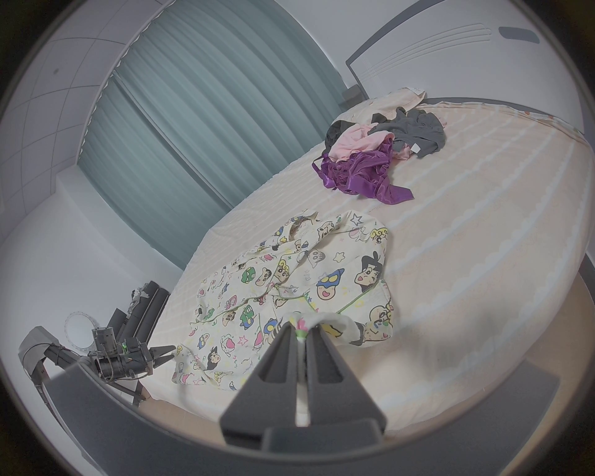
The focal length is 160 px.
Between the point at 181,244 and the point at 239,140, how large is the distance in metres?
1.66

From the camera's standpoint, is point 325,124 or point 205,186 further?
point 205,186

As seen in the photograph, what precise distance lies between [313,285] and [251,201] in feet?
3.37

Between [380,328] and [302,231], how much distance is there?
0.893 feet

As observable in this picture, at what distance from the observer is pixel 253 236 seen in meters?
0.62

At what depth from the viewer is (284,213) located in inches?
22.65

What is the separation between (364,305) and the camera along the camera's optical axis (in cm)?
17.4

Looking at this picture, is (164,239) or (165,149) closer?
(165,149)

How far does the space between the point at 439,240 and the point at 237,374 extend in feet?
1.23

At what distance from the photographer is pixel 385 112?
1.917 ft

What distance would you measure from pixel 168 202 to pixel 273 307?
2.13 metres

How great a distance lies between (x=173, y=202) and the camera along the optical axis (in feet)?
5.42

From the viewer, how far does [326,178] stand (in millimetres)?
489

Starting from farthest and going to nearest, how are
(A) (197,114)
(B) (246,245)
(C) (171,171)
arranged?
(C) (171,171) > (A) (197,114) > (B) (246,245)

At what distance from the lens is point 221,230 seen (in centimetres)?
112.2

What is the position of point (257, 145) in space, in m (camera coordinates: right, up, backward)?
(-0.382, 0.908, -1.416)

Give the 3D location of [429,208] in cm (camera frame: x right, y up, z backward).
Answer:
(22.7, 5.1, -22.3)

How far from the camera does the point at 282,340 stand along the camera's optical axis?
2.82 inches

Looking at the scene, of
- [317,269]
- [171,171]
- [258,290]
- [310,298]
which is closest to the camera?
[310,298]

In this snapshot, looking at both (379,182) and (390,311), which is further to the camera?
(379,182)

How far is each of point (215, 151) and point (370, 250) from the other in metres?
1.74

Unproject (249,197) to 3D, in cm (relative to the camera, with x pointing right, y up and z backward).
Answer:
(-40.7, 34.5, -131.8)

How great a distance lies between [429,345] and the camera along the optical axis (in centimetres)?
11.7
